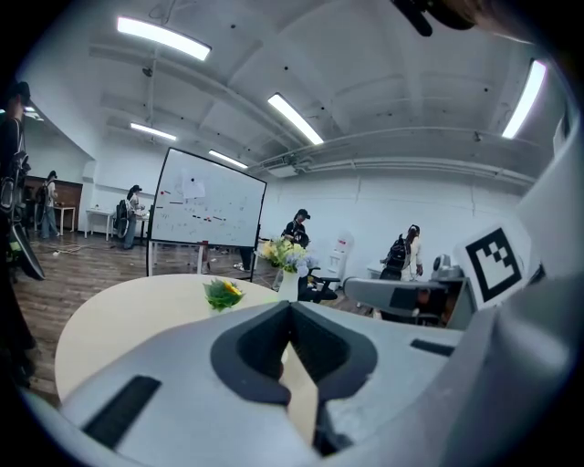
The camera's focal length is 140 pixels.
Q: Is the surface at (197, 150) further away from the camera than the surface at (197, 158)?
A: Yes.
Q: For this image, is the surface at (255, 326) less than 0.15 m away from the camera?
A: Yes.
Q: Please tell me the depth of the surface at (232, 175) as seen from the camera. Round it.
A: Approx. 1.4 m.
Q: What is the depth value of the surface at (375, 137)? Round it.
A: Approx. 2.3 m.
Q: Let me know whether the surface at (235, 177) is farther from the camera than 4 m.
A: No.
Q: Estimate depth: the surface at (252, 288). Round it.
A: Approx. 0.8 m.
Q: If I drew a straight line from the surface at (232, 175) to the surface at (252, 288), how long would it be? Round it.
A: Approx. 1.2 m.
